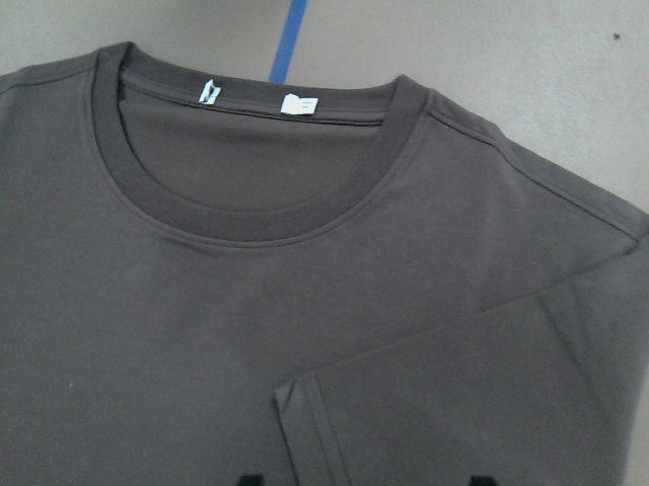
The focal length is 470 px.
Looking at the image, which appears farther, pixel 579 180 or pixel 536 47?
pixel 536 47

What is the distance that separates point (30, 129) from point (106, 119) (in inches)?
1.92

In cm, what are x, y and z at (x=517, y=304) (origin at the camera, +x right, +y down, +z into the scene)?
(9.5, 3.1, 23.3)

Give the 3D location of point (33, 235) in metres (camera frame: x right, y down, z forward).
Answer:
(-0.166, -0.003, 0.266)

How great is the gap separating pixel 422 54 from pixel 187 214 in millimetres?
168

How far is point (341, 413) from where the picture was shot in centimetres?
22.4

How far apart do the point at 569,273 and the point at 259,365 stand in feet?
0.531

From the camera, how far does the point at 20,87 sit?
0.976 ft

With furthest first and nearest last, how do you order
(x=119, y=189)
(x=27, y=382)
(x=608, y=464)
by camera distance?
(x=119, y=189) > (x=27, y=382) > (x=608, y=464)

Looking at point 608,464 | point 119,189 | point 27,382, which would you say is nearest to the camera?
point 608,464

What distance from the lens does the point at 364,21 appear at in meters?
0.290

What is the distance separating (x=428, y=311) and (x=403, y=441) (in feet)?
0.206

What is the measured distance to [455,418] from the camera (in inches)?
8.65

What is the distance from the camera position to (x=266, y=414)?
227mm

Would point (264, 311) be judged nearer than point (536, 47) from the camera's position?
Yes

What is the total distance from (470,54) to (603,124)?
8.5cm

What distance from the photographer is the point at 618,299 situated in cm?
22.9

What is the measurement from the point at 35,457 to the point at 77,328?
6.4 centimetres

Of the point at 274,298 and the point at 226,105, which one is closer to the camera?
the point at 274,298

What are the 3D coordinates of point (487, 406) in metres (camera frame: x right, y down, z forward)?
(0.076, 0.078, 0.220)

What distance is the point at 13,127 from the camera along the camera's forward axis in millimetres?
289

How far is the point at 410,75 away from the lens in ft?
0.909

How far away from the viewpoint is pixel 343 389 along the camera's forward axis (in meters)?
0.227
